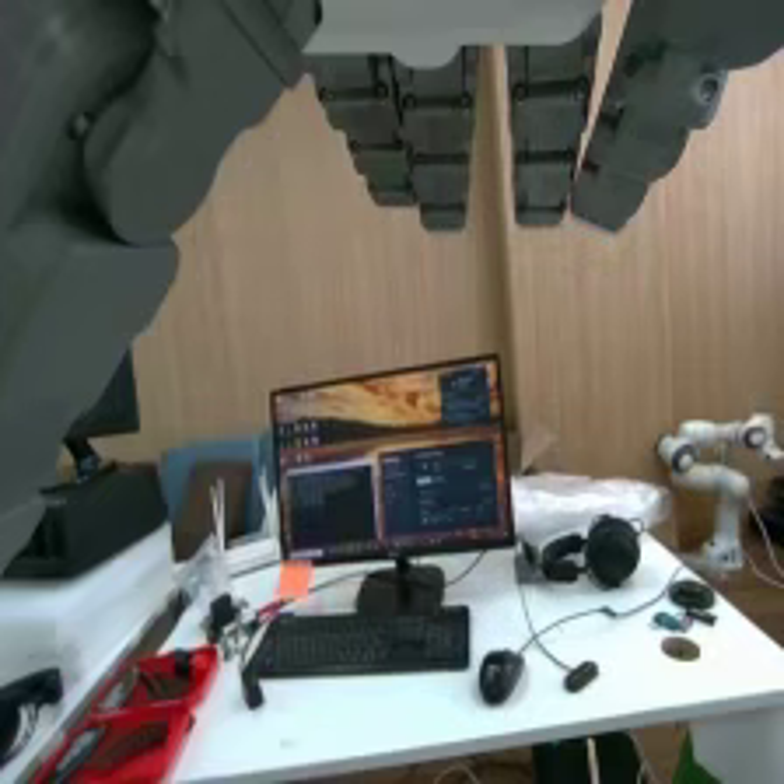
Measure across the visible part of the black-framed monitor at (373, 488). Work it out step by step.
Physical size ≈ 50.2 cm
Edge pixels: (281, 496), (504, 477)
Size in the image = √((504 − 281)² + (496 − 477)²) = 224 px
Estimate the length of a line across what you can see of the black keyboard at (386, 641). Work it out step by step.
Physical size ≈ 42.2 cm
Edge pixels: (256, 647), (466, 638)
Size in the image = √((466 − 256)² + (647 − 638)²) = 210 px
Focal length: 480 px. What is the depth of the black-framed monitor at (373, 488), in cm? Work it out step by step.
Depth = focal length × physical size ÷ size in the image = 480 × 50.2 ÷ 224 = 107.6 cm
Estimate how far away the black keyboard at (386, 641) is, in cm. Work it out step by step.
Depth = focal length × physical size ÷ size in the image = 480 × 42.2 ÷ 210 = 96.5 cm
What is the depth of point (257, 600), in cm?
117.1
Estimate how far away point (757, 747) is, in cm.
71.1
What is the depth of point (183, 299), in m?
2.684
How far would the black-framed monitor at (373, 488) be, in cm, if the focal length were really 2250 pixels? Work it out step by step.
Depth = focal length × physical size ÷ size in the image = 2250 × 50.2 ÷ 224 = 504.2 cm
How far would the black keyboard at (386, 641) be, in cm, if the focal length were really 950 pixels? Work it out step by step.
Depth = focal length × physical size ÷ size in the image = 950 × 42.2 ÷ 210 = 190.9 cm
